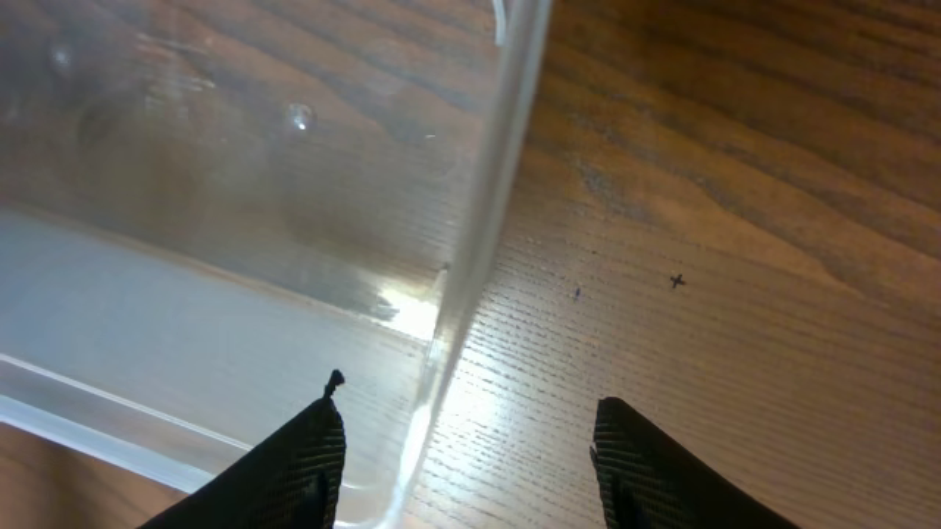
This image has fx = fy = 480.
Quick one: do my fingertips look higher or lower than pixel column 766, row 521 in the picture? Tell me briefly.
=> In the picture, the fingertips appear higher than pixel column 766, row 521.
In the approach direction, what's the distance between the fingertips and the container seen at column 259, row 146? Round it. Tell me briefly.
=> Something like 5 inches.
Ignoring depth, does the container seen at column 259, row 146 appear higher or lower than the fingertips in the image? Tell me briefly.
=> The container seen at column 259, row 146 is higher in the image.
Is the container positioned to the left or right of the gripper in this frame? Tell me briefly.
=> My answer: left.
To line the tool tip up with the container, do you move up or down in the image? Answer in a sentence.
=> Shift up, then it points at the container.
